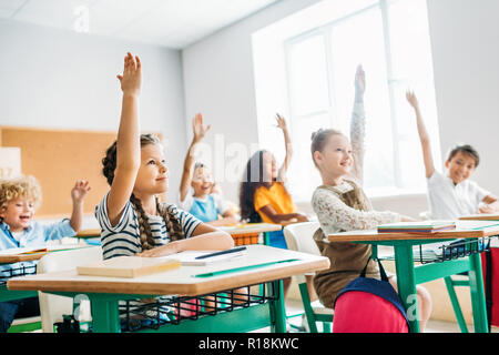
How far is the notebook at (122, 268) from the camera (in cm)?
91.4
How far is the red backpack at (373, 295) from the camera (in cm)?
126.3
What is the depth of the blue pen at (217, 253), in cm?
102.6
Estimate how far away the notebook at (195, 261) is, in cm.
100.7
